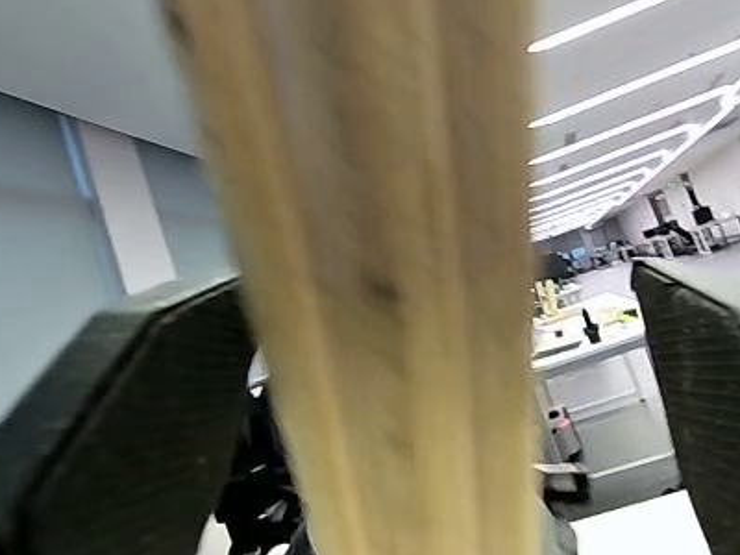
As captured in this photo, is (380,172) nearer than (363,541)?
Yes

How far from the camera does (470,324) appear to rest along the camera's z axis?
0.075m

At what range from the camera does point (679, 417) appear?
8.2 centimetres

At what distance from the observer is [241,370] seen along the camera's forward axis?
0.300 ft

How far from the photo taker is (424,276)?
0.072 meters

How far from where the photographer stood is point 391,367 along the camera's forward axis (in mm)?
76

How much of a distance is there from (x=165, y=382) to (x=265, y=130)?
0.110 ft

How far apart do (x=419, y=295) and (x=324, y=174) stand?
0.019 metres

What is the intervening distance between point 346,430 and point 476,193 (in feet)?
0.123

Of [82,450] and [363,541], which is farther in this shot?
[363,541]

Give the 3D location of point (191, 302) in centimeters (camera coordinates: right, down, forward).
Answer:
(-2.4, 0.3, 8.0)

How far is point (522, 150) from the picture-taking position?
67 mm

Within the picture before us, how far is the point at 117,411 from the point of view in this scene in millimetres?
66

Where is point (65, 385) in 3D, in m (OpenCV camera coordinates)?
(-0.033, 0.012, 0.067)

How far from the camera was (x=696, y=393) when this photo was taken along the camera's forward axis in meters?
0.074

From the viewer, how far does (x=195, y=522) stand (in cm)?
8.1

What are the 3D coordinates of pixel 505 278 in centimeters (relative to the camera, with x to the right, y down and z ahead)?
(1.8, 0.0, 7.3)
